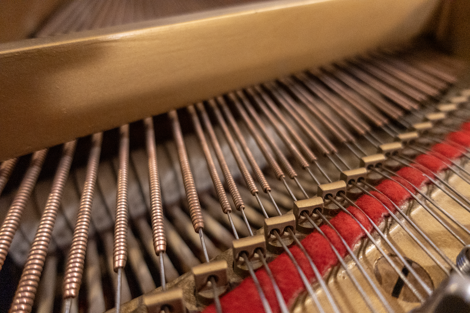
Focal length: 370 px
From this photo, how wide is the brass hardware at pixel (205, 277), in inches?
0.6 in
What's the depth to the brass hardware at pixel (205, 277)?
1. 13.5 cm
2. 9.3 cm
1. 13.5 cm
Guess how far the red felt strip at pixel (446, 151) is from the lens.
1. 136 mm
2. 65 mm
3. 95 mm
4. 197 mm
4. 197 mm
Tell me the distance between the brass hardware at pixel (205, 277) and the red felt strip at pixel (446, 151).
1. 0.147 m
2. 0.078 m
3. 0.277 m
1. 0.147 m
